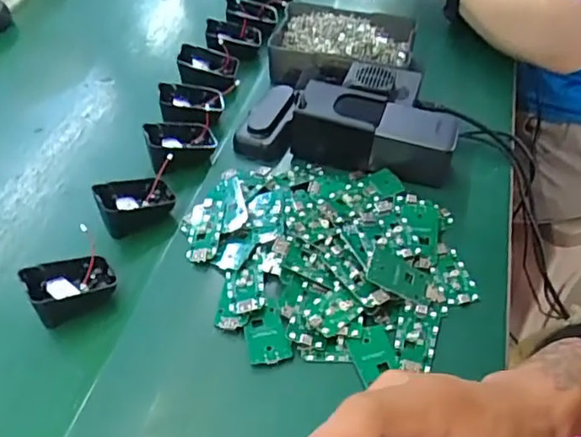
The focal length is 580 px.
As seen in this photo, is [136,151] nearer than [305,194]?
No

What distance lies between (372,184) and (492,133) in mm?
173

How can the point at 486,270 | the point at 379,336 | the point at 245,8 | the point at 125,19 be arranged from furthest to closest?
the point at 125,19 > the point at 245,8 > the point at 486,270 > the point at 379,336

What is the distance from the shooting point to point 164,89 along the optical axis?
2.107 ft

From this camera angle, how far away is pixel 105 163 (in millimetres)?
625

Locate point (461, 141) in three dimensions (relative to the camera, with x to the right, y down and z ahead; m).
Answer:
(0.183, -0.081, 0.625)

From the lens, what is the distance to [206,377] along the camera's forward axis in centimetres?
41.7

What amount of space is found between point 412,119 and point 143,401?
359 millimetres

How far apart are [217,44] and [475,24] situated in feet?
1.07

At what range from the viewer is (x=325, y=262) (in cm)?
47.5

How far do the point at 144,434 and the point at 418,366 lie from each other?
20.6 centimetres

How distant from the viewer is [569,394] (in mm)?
275

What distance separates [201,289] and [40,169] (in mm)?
261

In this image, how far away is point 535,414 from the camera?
256 mm

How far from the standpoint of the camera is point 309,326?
1.443ft

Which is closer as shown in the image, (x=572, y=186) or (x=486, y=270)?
(x=486, y=270)

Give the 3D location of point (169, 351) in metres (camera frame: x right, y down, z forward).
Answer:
(-0.092, 0.101, 0.430)

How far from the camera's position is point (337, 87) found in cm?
59.1

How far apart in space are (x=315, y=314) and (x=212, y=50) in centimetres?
40.1

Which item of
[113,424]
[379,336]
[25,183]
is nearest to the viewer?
[113,424]

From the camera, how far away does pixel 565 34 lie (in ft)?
2.20

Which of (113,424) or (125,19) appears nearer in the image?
(113,424)

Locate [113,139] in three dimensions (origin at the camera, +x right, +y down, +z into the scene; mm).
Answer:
(-191, -83, 640)
